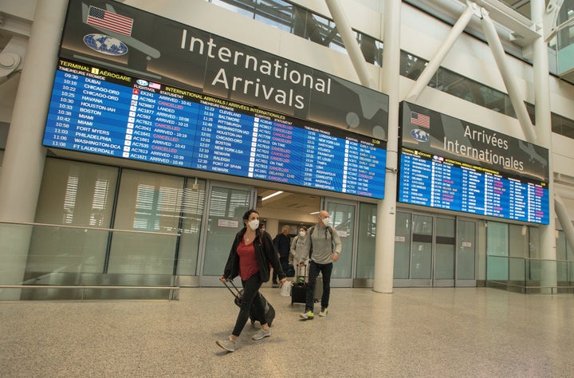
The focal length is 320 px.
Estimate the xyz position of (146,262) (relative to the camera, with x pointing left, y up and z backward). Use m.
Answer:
(2.26, -1.18, -5.11)

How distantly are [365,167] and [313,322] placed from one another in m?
4.34

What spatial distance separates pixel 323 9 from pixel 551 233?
33.6 feet

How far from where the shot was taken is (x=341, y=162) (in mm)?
7406

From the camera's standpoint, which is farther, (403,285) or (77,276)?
(403,285)

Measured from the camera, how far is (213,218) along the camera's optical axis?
7008 mm

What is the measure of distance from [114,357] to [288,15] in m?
8.07

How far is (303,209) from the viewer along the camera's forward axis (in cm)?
1838

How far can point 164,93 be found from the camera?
5871 millimetres

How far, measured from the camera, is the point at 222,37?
255 inches

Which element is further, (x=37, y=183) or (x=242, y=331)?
(x=37, y=183)

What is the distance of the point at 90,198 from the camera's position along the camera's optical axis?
615cm

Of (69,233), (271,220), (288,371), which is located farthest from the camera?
(271,220)

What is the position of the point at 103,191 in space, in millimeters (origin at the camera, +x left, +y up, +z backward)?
(3602, -55, -6254)

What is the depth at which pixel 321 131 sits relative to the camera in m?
7.26

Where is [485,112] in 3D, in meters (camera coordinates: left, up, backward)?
(-6.80, 2.60, -10.91)

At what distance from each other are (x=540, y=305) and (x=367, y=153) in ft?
17.0

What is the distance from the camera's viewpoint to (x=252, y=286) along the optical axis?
339cm

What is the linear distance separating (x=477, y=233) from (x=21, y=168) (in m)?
12.0

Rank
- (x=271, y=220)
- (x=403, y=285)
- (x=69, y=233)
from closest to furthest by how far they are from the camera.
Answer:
(x=69, y=233) < (x=403, y=285) < (x=271, y=220)

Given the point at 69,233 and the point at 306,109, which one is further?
the point at 306,109

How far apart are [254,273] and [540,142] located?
1224cm

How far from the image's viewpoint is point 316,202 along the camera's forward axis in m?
16.2
